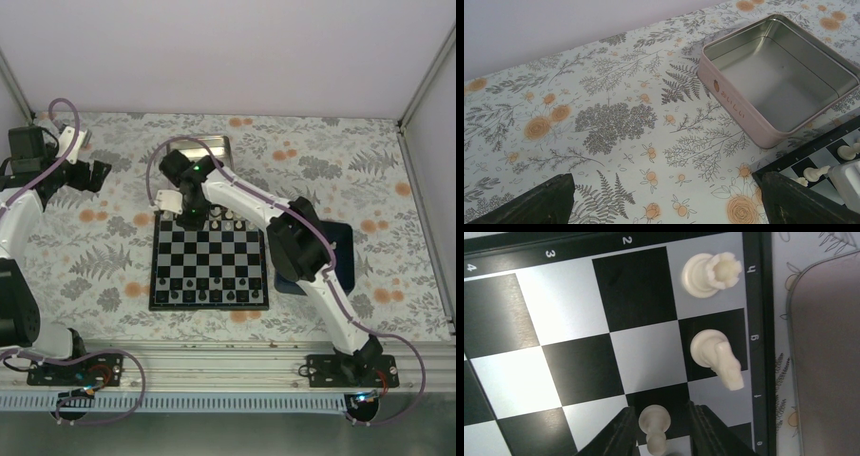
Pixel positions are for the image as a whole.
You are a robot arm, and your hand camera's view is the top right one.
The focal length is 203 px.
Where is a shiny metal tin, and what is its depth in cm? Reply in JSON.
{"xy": [735, 112], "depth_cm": 31.1}
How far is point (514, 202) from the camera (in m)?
0.065
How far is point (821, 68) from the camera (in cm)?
34.3
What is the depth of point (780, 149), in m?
0.298
